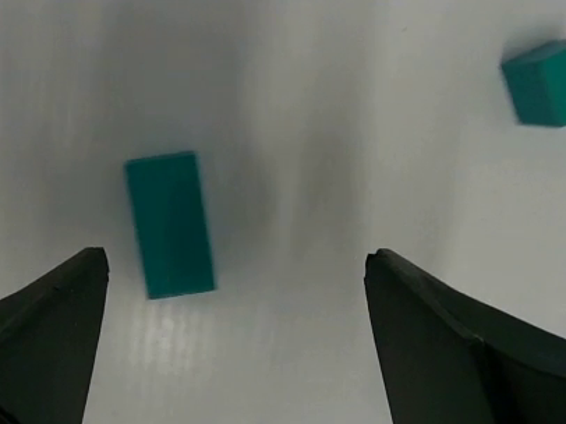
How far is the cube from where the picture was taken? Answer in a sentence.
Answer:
Seen from the camera, the cube lies at a depth of 185 mm.
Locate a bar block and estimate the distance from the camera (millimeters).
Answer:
column 170, row 223, 189 mm
